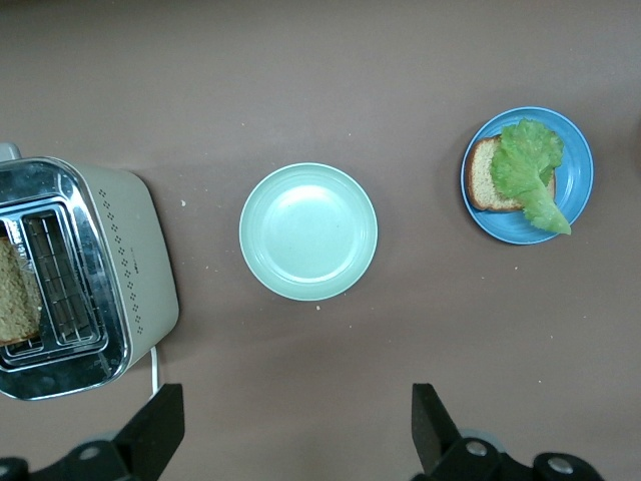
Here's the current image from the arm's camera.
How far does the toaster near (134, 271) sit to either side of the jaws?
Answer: Left by 0.210 m.
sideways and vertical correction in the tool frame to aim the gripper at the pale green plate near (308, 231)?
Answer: Left by 0.012 m / up by 0.045 m.
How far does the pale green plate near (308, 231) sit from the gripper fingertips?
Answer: Around 0.419 m.
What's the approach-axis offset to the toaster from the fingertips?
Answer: Around 0.287 m.
